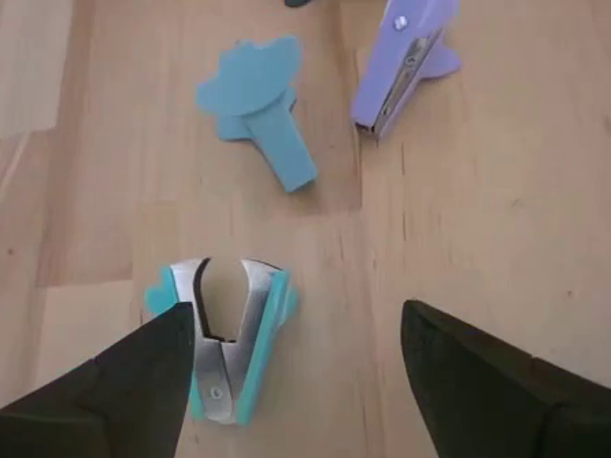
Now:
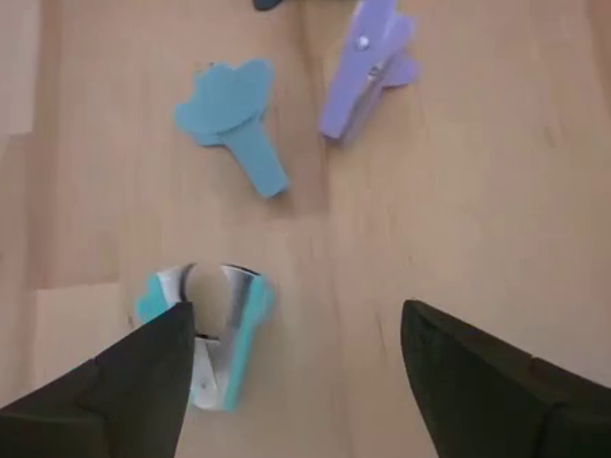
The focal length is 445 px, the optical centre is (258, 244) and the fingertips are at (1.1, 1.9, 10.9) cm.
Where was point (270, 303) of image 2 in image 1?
[292, 301]
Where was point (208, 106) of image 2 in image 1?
[232, 86]
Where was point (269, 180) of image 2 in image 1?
[295, 171]
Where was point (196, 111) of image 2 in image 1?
[218, 92]
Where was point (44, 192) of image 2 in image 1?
[62, 187]
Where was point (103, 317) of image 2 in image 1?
[113, 316]
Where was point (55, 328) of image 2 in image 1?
[62, 327]
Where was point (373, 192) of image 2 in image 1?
[409, 187]
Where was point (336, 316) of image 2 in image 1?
[366, 317]
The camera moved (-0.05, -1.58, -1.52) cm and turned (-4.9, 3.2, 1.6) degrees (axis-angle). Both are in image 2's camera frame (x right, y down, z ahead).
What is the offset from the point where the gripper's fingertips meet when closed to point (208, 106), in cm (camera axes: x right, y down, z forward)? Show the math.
Match in image 1: (232, 86)
Lens distortion: small
Without the rotation = (232, 86) rotated by (4.9, -3.2, -1.6) degrees = (200, 42)
Shift in y = 42 − 106 = -64 px
Pixels from centre = 42 − 244 = -202 px
Depth = (focal length × move down − pixels from centre × move ahead) ÷ shift = (445 × (-1.58) − (-202) × (-1.52)) ÷ (-64) = (-703.1 − 307.04) ÷ (-64) = -1010.14 ÷ (-64) = 15.8 cm
Right of the camera = (x − centre x) × depth ÷ focal length = (208 − 258) × 15.8 ÷ 445 = -1.8 cm
Down from the camera = (y − centre y) × depth ÷ focal length = (106 − 244) × 15.8 ÷ 445 = -4.9 cm
Offset = (right, down, depth) − fingertips = (-1.8, -4.9, 15.8) − (1.1, 1.9, 10.9) = (-2.9, -6.8, 4.9) cm
Would the fingertips close on that exact spot? no
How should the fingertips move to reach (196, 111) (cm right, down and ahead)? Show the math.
Match in image 1: (218, 92)
Lens distortion: small
Without the rotation = (218, 92) rotated by (4.9, -3.2, -1.6) degrees = (186, 48)
Shift in y = 48 − 111 = -63 px
Pixels from centre = 48 − 244 = -196 px
Depth = (focal length × move down − pixels from centre × move ahead) ÷ shift = (445 × (-1.58) − (-196) × (-1.52)) ÷ (-63) = (-703.1 − 297.92) ÷ (-63) = -1001.02 ÷ (-63) = 15.9 cm
Right of the camera = (x − centre x) × depth ÷ focal length = (196 − 258) × 15.9 ÷ 445 = -2.2 cm
Down from the camera = (y − centre y) × depth ÷ focal length = (111 − 244) × 15.9 ÷ 445 = -4.8 cm
Offset = (right, down, depth) − fingertips = (-2.2, -4.8, 15.9) − (1.1, 1.9, 10.9) = (-3.3, -6.7, 5.0) cm
Would the fingertips close on that exact spot? no
